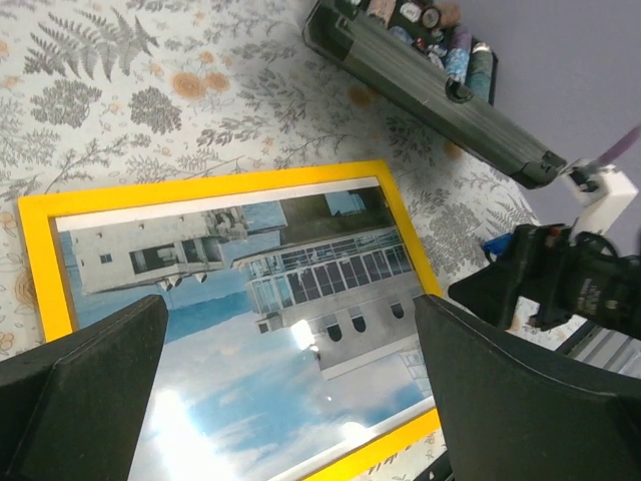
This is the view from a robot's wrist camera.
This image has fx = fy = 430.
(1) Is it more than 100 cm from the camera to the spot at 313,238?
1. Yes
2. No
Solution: 2. No
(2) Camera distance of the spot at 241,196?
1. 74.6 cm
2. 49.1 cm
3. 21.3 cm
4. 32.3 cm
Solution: 2. 49.1 cm
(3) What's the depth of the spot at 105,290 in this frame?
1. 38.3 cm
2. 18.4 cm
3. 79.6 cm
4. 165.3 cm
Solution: 1. 38.3 cm
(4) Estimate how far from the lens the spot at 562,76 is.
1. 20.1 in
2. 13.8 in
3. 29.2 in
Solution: 3. 29.2 in
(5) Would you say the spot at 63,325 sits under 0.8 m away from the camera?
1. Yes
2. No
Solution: 1. Yes
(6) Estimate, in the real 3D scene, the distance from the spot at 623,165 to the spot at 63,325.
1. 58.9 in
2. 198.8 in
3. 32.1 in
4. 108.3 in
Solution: 3. 32.1 in
